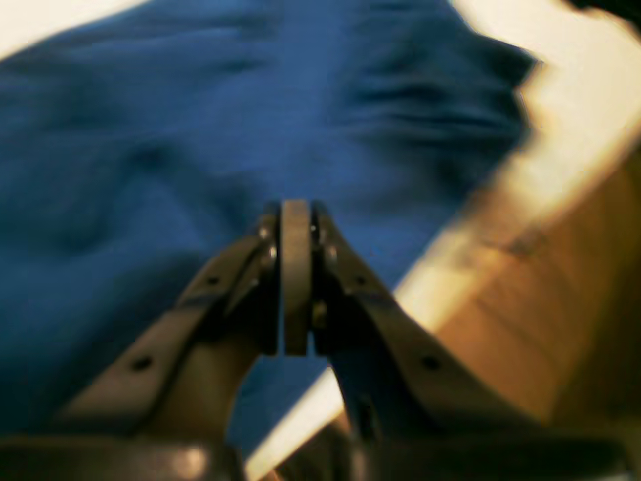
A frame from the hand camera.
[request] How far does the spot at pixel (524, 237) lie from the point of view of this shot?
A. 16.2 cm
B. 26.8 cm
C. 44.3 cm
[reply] B
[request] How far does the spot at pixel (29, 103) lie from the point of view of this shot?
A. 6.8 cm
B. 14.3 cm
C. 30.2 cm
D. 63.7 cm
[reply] B
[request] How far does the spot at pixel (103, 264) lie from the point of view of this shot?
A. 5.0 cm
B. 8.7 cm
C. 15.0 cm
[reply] C
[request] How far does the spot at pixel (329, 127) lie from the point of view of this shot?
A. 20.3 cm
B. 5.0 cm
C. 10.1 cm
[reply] A
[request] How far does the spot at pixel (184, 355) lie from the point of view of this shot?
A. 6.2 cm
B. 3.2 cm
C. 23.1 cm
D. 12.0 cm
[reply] A
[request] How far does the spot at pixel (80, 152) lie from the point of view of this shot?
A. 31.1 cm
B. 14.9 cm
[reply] B
